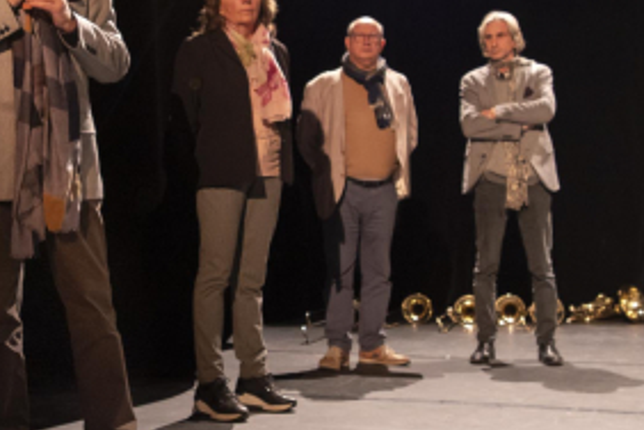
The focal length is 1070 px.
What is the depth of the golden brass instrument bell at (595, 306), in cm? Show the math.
Opposite edges: (567, 320), (616, 306)
True size ≈ 34.3 cm
Size in the image = √((616 − 567)² + (320 − 306)²) = 51 px
Distance = focal length × true size ÷ size in the image = 1070 × 34.3 ÷ 51 = 719.6 cm
